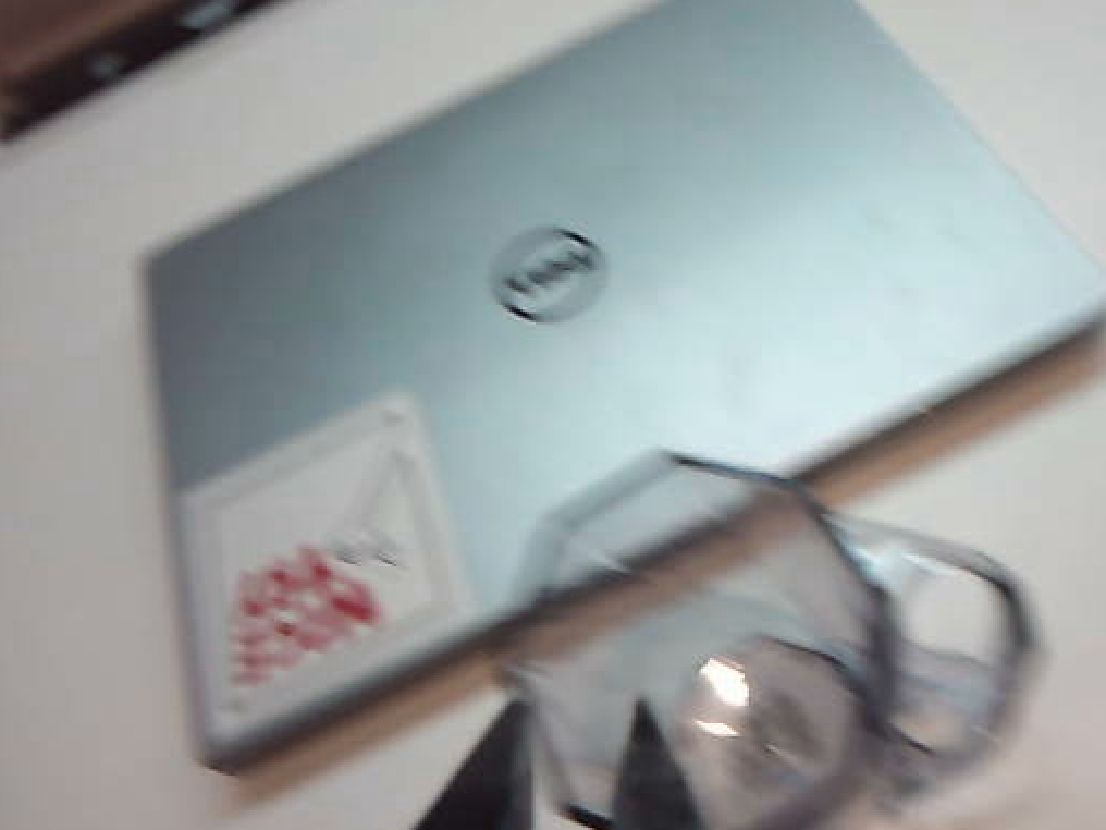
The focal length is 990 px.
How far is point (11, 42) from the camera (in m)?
0.591
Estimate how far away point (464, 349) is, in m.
0.362
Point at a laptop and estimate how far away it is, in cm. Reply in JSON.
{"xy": [713, 236], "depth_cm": 35.9}
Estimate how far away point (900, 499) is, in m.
0.312
